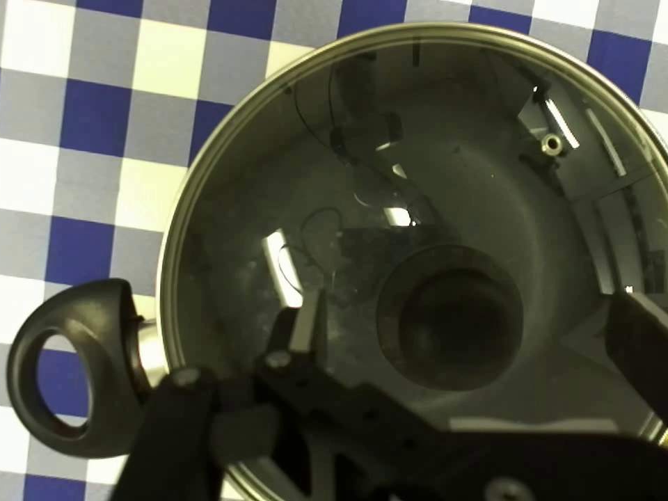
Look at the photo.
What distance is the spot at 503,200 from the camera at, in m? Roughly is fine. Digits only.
0.31

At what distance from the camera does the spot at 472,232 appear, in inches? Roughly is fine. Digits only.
12

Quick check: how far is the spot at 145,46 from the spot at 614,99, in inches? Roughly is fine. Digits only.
11

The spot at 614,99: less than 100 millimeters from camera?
no

